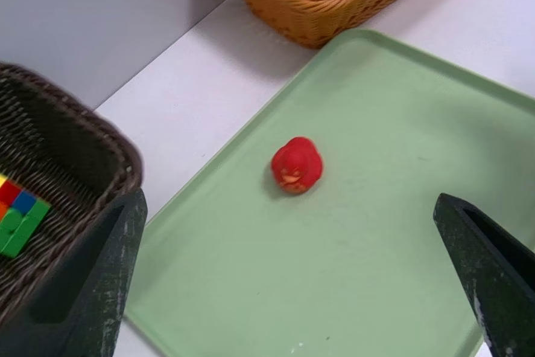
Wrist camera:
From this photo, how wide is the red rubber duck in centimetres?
about 4.5 cm

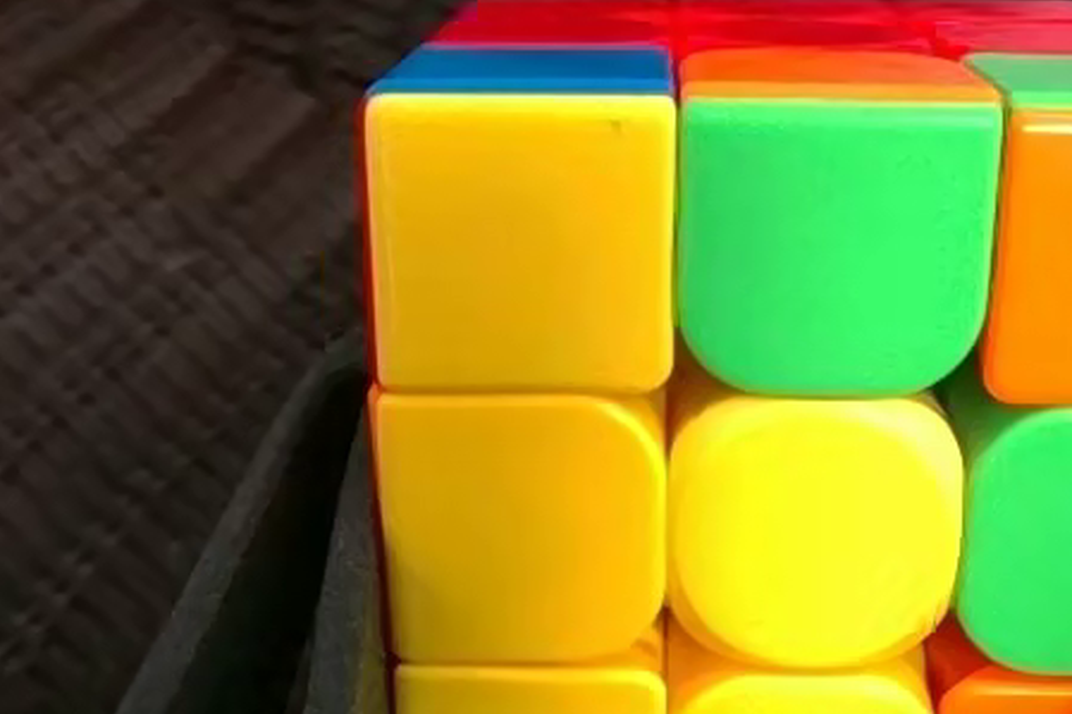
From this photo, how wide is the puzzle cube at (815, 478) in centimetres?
about 2.0 cm

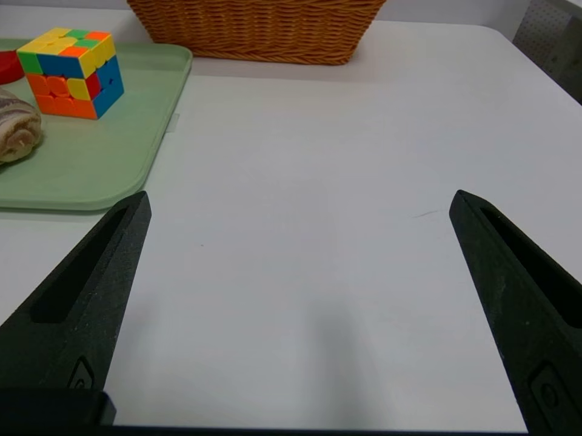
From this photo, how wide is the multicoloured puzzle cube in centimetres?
about 7.5 cm

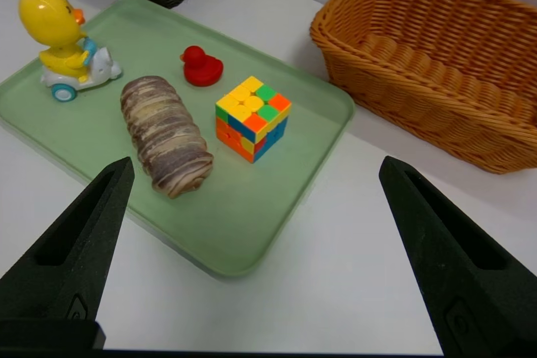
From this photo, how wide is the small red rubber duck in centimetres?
about 5.2 cm

